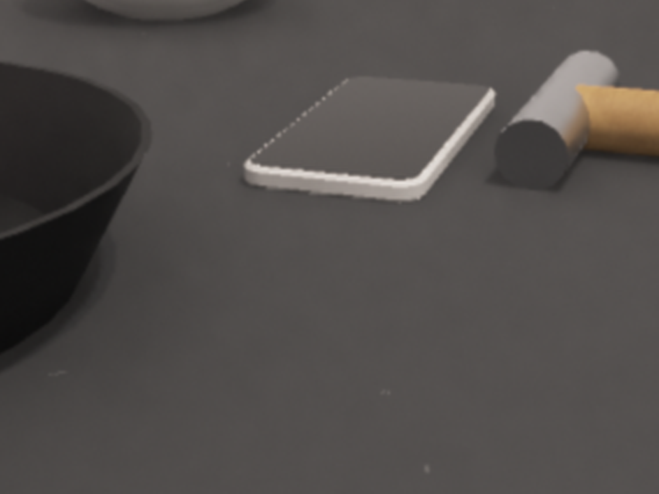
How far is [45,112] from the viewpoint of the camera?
500 millimetres

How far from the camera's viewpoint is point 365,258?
0.459 metres

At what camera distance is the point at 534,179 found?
520 mm

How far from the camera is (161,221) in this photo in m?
0.490

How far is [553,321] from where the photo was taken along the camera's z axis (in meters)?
0.415

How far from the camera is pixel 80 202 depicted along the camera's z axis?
1.222 ft

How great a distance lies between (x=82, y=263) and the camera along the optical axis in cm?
40.8

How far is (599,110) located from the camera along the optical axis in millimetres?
549

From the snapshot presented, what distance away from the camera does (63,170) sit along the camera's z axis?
0.484 m
